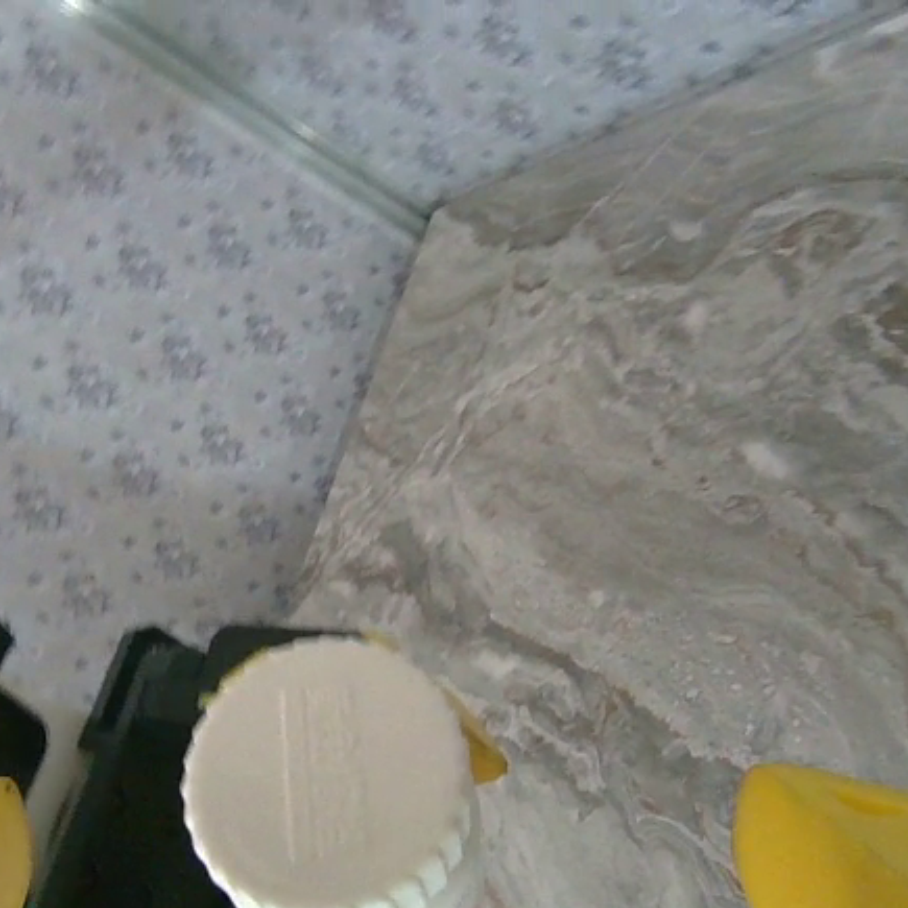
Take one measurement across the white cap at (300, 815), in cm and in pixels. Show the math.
True size ≈ 4.0 cm
Edge pixels: (190, 831), (475, 791)
Apparent size = √((475 - 190)² + (831 - 791)²) = 288 px
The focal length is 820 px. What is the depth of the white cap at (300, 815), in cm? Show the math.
Distance from the camera = focal length × true size / apparent size = 820 × 4.0 / 288 = 11.4 cm
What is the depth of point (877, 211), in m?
0.39
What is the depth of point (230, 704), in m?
0.12
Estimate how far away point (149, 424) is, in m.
0.74
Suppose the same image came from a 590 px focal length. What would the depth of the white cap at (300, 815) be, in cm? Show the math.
Distance from the camera = focal length × true size / apparent size = 590 × 4.0 / 288 = 8.2 cm
